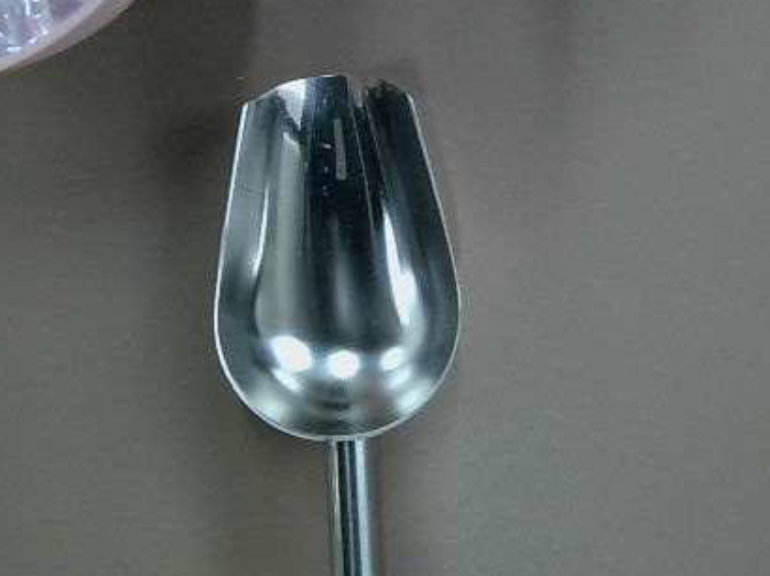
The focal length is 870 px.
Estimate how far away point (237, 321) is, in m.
0.340
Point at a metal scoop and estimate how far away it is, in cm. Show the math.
Position in the image: (338, 306)
Edge pixels: (225, 365), (438, 384)
Size in pixels = √((438 − 225)² + (384 − 365)²) = 214 px
Real size ≈ 8.3 cm
Distance from the camera = focal length × real size / size in pixels = 870 × 8.3 / 214 = 33.7 cm
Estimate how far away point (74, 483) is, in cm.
39.1
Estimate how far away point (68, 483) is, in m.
0.391
